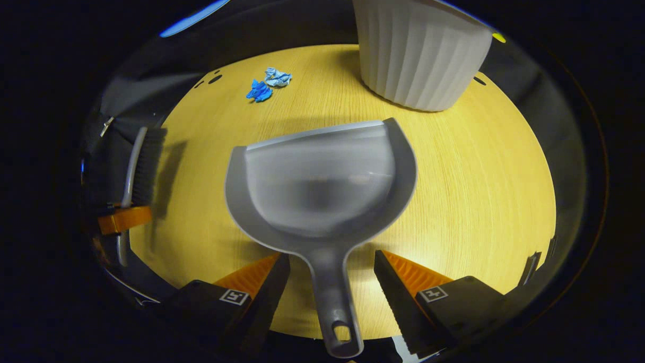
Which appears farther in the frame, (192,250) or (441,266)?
(192,250)

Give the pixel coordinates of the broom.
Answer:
(144, 165)

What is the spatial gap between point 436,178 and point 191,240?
0.322 meters

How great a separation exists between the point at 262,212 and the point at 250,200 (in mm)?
20

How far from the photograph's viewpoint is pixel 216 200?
18.4cm

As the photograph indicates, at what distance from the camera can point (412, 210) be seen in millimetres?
147

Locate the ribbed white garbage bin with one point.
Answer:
(419,48)

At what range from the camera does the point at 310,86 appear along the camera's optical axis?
243 mm

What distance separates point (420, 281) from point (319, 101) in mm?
262

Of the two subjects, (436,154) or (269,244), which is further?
(436,154)

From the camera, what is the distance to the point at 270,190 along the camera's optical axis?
0.173 metres

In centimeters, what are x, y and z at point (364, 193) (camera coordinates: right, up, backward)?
(4.0, -1.3, -15.7)

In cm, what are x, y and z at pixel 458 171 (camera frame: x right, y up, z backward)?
(15.9, 1.3, -15.1)

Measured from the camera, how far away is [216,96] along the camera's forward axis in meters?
0.294

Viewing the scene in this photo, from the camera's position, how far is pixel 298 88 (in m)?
0.245

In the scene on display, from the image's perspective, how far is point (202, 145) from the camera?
231 mm

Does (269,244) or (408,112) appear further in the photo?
(408,112)

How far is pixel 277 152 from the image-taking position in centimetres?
18.7

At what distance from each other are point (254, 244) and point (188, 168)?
19.2 cm
